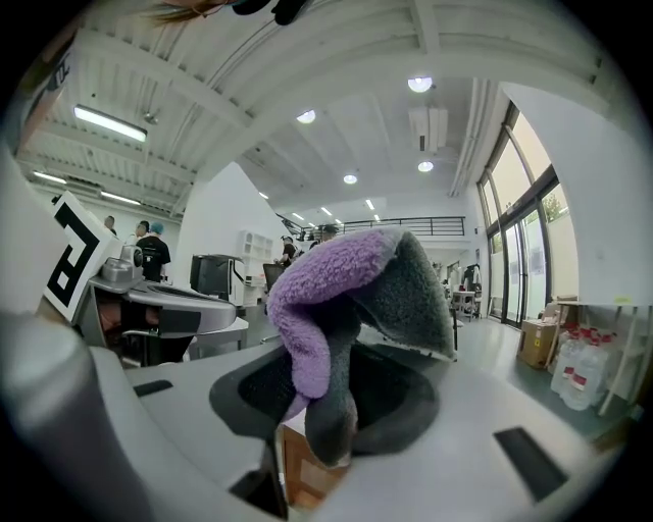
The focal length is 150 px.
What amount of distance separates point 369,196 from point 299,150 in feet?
10.179

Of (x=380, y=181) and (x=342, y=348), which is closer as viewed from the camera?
(x=342, y=348)

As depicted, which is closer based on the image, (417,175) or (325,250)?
(325,250)

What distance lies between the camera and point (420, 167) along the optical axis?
3.950 m

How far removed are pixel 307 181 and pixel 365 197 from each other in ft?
7.589

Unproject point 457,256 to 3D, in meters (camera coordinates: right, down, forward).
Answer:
(4.504, -0.300, 4.351)

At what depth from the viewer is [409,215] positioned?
5.211m

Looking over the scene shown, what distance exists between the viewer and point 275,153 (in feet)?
13.103

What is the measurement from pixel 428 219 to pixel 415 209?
1.952 ft

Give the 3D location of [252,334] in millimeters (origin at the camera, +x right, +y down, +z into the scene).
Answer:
(-1060, 1005, 1985)

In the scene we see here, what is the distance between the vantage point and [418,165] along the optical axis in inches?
154.37

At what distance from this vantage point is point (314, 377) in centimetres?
6.9

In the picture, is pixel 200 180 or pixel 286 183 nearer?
pixel 200 180

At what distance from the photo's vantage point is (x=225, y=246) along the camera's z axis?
3076mm

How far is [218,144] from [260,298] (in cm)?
347.6

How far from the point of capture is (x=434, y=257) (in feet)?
15.770

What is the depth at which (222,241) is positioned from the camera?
298.8cm

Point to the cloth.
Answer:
(342, 297)
